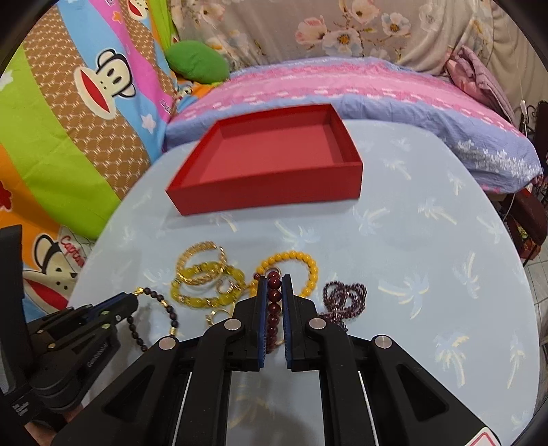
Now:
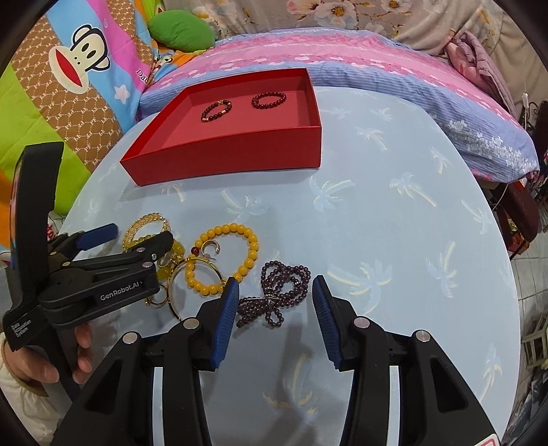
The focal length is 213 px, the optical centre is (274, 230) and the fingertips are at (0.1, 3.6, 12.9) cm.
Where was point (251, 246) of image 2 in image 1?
[311, 270]
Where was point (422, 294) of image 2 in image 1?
[453, 298]
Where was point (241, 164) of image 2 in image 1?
[288, 197]
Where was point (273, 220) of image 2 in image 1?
[326, 246]
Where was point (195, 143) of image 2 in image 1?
[243, 178]
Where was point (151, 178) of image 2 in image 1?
[197, 209]
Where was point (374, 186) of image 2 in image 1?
[405, 212]
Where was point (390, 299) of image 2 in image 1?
[429, 305]
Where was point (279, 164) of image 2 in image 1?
[324, 197]
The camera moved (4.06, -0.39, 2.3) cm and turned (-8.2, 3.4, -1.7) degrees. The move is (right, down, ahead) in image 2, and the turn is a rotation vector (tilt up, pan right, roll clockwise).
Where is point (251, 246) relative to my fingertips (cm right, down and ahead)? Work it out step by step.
Same point in image 1: (311, 270)
Lens distortion: small
With the camera's turn undone = (311, 270) rotated by (8.2, -3.4, 1.7) degrees = (297, 240)
Shift in x = 297 - 251 = 46 px
Pixels from centre = 297 - 274 = 23 px
Depth = (focal length * move right - pixels from centre * move ahead) / shift = (213 * 4.06 - 23 * 2.3) / 46 = (864.78 - 52.9) / 46 = 811.88 / 46 = 17.6 cm
Right of the camera = (x - centre x) * depth / focal length = (251 - 274) * 17.6 / 213 = -1.9 cm
Down from the camera = (y - centre y) * depth / focal length = (246 - 230) * 17.6 / 213 = 1.3 cm
Offset = (right, down, depth) - fingertips = (-1.9, 1.3, 17.6) - (0.1, 3.6, 12.9) = (-2.0, -2.3, 4.7) cm
Between the fingers? no
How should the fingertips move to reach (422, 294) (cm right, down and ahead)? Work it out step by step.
Same point in image 1: (453, 298)
Lens distortion: too large to triangulate
Estimated depth ≈ 13.2 cm
Right of the camera ≈ 11.6 cm
Down from the camera ≈ 4.9 cm
Offset = (right, down, depth) - fingertips = (11.6, 4.9, 13.2) - (0.1, 3.6, 12.9) = (11.5, 1.3, 0.3) cm
Between the fingers? no
